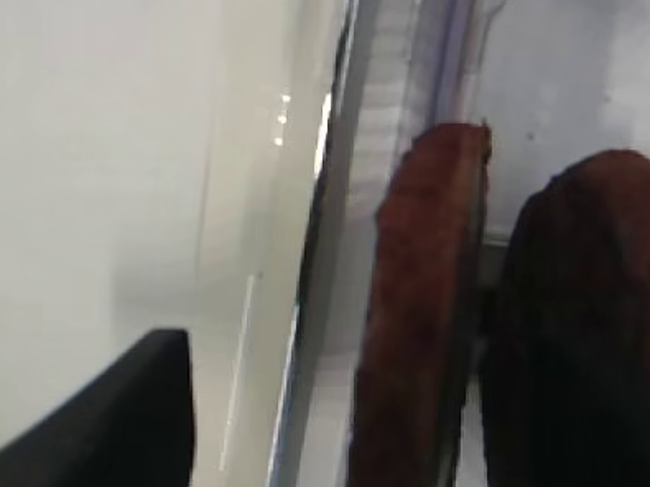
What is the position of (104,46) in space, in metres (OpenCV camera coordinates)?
(-0.049, -0.044, 0.182)

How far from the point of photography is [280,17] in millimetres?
182

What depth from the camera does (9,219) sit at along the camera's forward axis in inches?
7.48

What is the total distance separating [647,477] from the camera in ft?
0.255

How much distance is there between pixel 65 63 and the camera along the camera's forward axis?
182 mm

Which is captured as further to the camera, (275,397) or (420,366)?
(275,397)

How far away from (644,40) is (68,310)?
0.498ft

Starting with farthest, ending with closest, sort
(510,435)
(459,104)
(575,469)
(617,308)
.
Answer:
(459,104), (510,435), (617,308), (575,469)

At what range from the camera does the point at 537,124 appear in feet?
0.631

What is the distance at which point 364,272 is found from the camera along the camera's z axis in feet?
0.651

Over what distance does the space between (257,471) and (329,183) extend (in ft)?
0.250

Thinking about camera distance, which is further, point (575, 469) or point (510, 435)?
point (510, 435)

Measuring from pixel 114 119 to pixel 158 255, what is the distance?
0.110 ft

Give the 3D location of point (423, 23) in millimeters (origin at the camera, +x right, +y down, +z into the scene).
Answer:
(23, -51, 185)

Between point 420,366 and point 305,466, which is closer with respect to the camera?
point 420,366

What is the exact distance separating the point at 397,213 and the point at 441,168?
10 mm

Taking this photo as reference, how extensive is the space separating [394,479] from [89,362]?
0.108 metres

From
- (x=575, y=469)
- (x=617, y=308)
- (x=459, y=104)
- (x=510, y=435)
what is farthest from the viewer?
(x=459, y=104)

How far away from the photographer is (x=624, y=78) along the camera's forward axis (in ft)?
0.625

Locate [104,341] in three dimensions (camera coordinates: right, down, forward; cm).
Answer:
(-5.3, 2.3, 19.8)

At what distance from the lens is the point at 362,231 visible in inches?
7.71

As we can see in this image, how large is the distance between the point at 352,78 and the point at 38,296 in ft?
0.296

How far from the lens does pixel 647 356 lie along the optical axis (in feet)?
0.365
